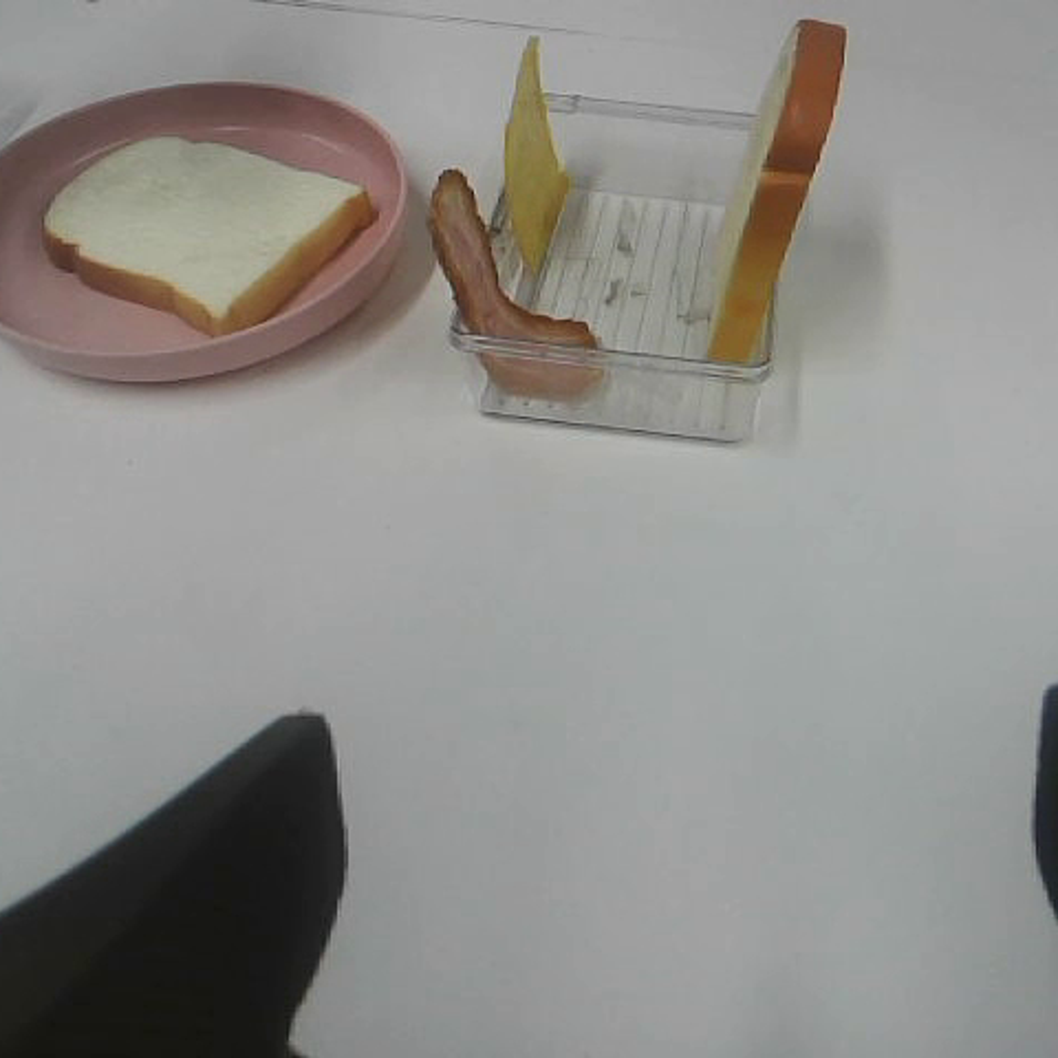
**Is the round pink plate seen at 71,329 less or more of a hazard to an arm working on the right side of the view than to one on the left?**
less

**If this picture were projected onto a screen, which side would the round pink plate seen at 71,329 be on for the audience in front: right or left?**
left

